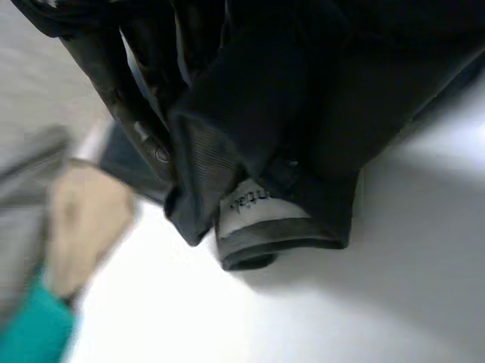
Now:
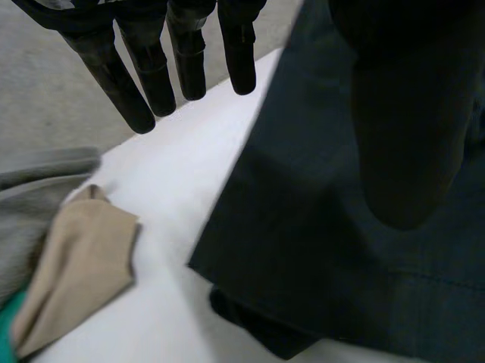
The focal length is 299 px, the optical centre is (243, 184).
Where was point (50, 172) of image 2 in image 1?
[31, 161]
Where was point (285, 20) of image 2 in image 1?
out of view
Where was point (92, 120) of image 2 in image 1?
[59, 116]
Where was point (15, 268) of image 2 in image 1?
[36, 246]
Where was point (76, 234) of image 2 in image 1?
[75, 201]
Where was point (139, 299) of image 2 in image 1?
[143, 221]
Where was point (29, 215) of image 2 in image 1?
[30, 205]
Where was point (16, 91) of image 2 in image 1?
out of view
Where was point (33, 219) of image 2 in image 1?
[36, 206]
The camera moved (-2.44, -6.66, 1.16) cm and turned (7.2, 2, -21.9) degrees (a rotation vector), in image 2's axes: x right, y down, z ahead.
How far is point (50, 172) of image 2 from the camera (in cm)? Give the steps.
In image 1: (31, 161)
Lens distortion: small
With the camera's turn undone = (31, 161) rotated by (-7.2, -2, 21.9) degrees = (36, 118)
Parallax in y = 118 - 172 = -54 px
Pixels from centre = 118 - 184 = -66 px
Depth = (focal length · move down - pixels from centre · move ahead) / parallax = (299 · (-6.66) - (-66) · 1.16) / (-54) = (-1991.34 - (-76.56)) / (-54) = -1914.78 / (-54) = 35.5 cm
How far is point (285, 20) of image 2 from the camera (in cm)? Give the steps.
In image 1: out of view, so can't triangulate
Depth ≈ 73.0 cm
